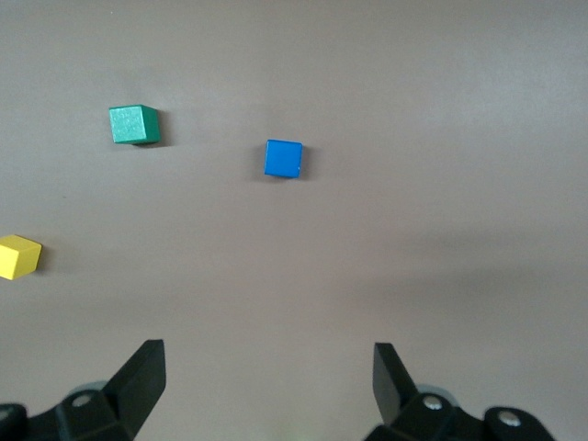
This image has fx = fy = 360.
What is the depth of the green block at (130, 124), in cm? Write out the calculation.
True size ~ 6.3 cm
Edges: (111, 127), (157, 122)
Size in pixels = sqrt((157 - 111)**2 + (127 - 122)**2) = 46 px
Depth = focal length * true size / size in pixels = 360 * 6.3 / 46 = 49.3 cm
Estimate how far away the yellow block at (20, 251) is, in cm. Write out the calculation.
True size ~ 6.2 cm
Edges: (20, 237), (20, 276)
Size in pixels = 276 - 237 = 39 px
Depth = focal length * true size / size in pixels = 360 * 6.2 / 39 = 57.2 cm
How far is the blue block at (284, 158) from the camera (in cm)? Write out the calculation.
True size ~ 5.0 cm
Edges: (265, 157), (301, 160)
Size in pixels = sqrt((301 - 265)**2 + (160 - 157)**2) = 36 px
Depth = focal length * true size / size in pixels = 360 * 5.0 / 36 = 50.0 cm
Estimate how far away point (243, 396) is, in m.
0.624
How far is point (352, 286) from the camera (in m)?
0.585
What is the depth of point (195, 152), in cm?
55.2
